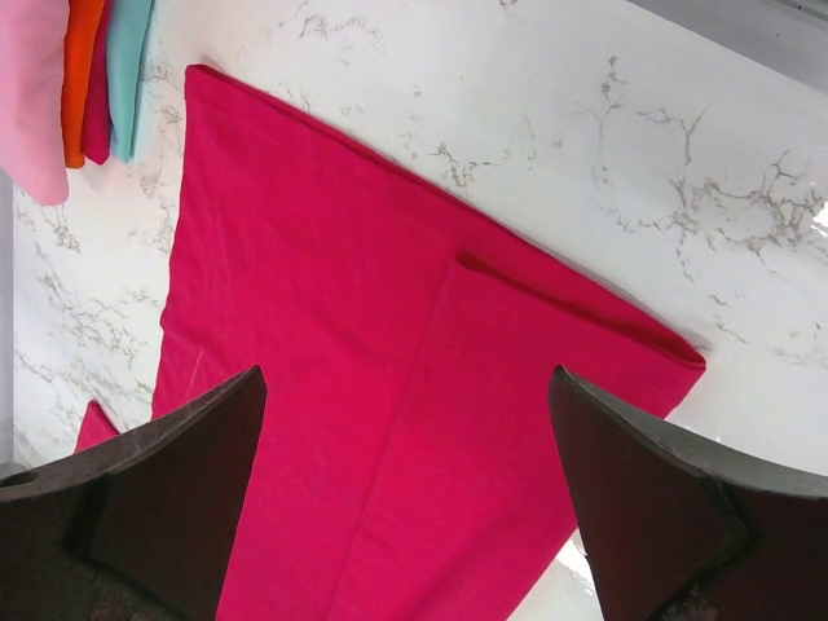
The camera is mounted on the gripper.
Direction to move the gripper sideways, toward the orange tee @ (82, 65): left.
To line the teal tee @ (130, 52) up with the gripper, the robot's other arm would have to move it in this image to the right.
